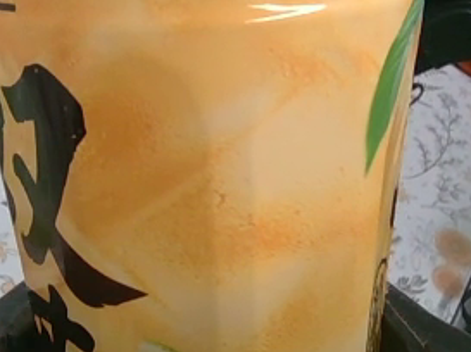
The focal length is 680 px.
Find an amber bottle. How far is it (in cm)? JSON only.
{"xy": [197, 118], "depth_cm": 7.1}
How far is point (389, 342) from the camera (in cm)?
10.5
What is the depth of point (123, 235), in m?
0.077
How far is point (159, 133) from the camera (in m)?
0.071
